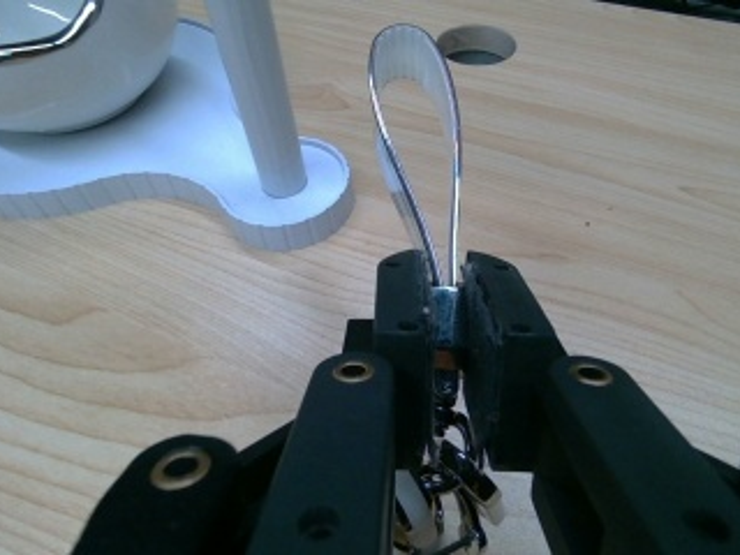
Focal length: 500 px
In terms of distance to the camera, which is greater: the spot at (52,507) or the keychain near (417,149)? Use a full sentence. Measured from the camera, the farther of the spot at (52,507) and the keychain near (417,149) is the keychain near (417,149).
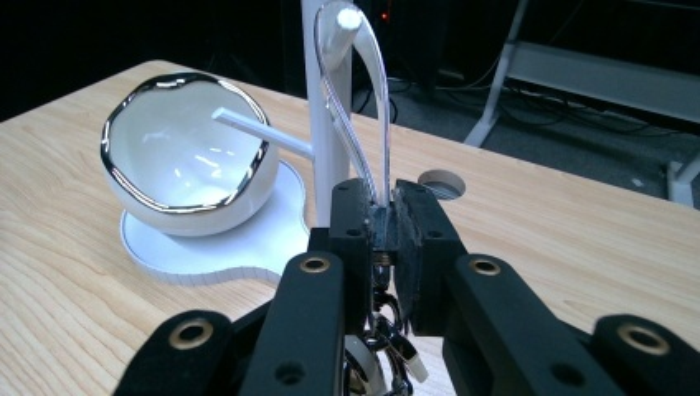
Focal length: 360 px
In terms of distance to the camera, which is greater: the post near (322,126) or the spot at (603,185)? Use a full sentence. Measured from the camera, the farther of the post near (322,126) and the spot at (603,185) is the spot at (603,185).
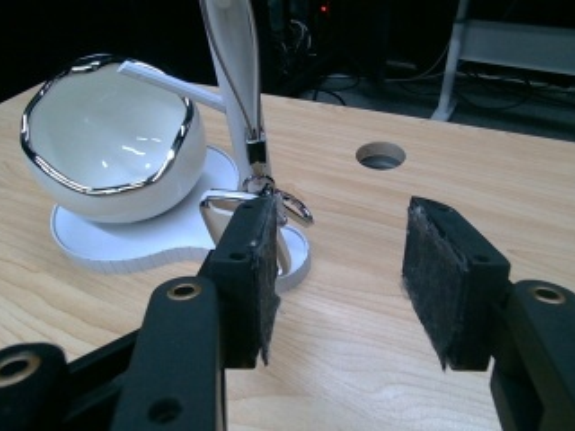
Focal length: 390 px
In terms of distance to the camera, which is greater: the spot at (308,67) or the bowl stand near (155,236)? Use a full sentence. Measured from the camera, the farther of the spot at (308,67) and the bowl stand near (155,236) is the spot at (308,67).
